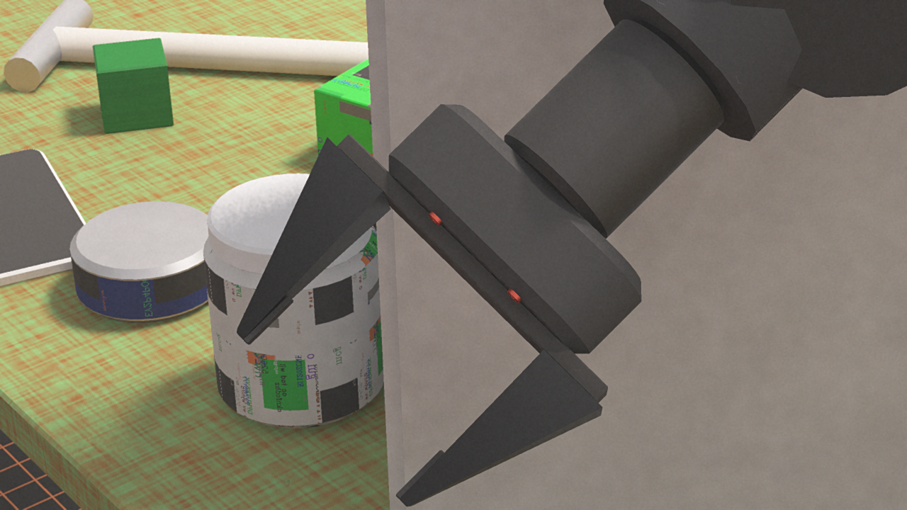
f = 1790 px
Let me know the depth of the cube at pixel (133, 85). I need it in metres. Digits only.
1.188
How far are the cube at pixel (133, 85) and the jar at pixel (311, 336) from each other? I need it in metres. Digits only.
0.375
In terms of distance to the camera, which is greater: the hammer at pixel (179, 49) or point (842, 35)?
hammer at pixel (179, 49)
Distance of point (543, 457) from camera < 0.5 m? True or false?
false
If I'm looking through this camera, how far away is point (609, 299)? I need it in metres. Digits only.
0.540
